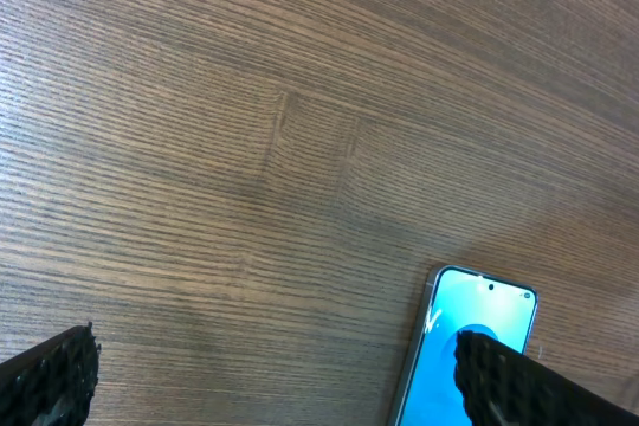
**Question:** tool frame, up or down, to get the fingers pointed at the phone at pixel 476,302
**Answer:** down

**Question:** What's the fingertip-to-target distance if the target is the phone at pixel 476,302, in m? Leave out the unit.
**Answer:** 0.145

